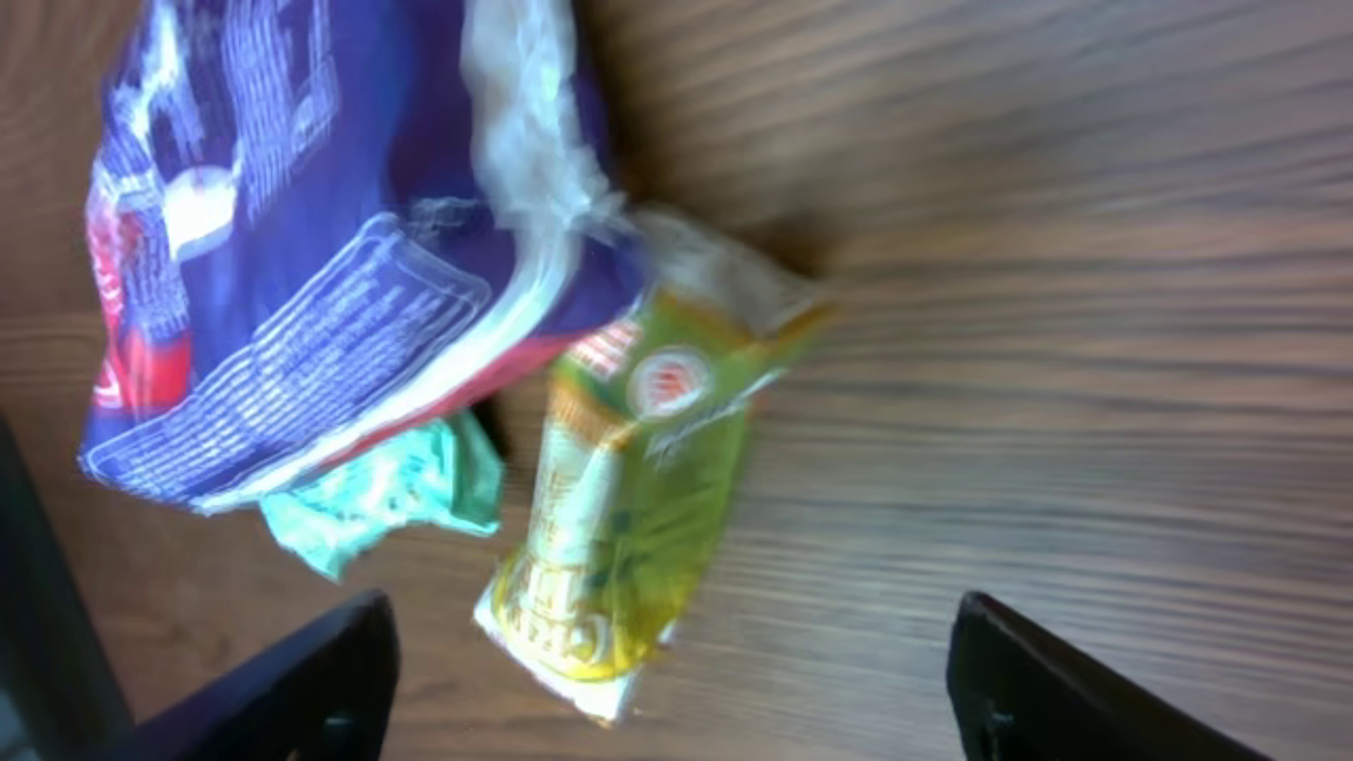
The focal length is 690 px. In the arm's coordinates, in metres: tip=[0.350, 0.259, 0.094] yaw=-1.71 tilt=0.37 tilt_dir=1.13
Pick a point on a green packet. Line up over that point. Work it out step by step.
Green packet: pixel (425, 478)
Spot straight below the gripper: (805, 394)
Offset right in the image ≈ -0.108 m
Offset up in the image ≈ -0.032 m
Image right, in the arm's axes = (cos(yaw), sin(yaw)) = (cos(-1.71), sin(-1.71)) = (-0.139, -0.990)
Image up, in the arm's axes = (-sin(yaw), cos(yaw)) = (0.990, -0.139)
Move = offset right × image right + offset up × image up = -0.108 × (-0.139, -0.990) + (-0.032) × (0.990, -0.139) = (-0.017, 0.111) m
Goal = tip + move = (0.350, 0.259) + (-0.017, 0.111) = (0.333, 0.370) m
Length of the move = √((-0.017)² + 0.111²) = 0.112 m
Lined up before the move (within 0.02 m)? 0.112 ≥ 0.02, so no
